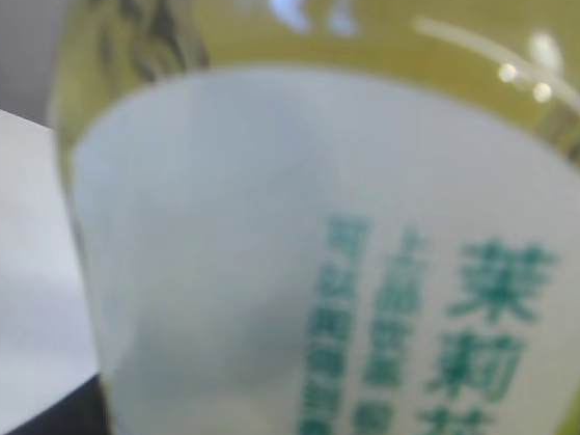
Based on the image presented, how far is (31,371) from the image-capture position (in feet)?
1.302

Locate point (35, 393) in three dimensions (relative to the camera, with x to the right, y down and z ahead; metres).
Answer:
(-0.185, 0.128, 0.384)

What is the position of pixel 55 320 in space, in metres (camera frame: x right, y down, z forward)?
(-0.198, 0.086, 0.442)

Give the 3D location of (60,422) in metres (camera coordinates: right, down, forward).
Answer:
(-0.031, 0.028, 0.072)

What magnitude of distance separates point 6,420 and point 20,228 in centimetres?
20.5

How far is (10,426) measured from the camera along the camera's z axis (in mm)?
360

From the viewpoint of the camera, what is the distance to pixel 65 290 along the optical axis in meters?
0.470

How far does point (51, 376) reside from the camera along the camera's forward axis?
401mm

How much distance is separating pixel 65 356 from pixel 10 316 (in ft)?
0.189

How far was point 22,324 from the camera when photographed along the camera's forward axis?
0.425 m

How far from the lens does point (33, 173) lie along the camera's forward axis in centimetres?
58.0

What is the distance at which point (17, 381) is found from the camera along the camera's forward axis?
386mm

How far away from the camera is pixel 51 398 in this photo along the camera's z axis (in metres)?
0.387

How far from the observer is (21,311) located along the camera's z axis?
43.4cm
